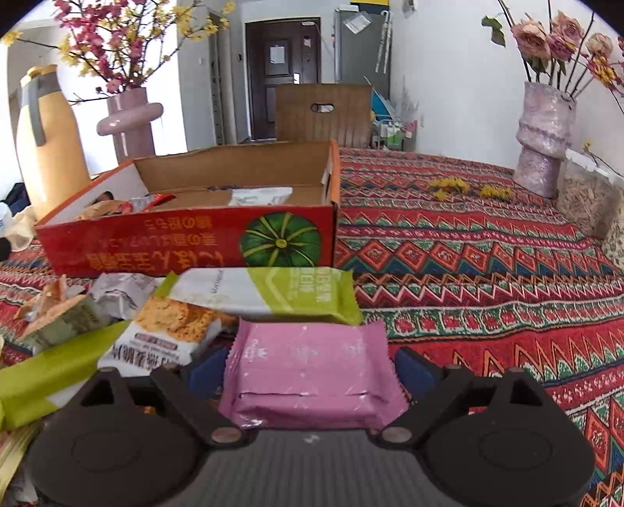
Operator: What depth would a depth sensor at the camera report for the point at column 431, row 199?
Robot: Roughly 37.4 cm.
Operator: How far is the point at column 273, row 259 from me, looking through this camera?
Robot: Roughly 21.2 cm.
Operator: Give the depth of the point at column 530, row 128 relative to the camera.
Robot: Roughly 39.9 cm.
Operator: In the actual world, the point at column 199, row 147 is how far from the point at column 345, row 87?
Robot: Roughly 234.3 cm.
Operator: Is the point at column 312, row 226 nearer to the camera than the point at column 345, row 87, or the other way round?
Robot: The point at column 312, row 226.
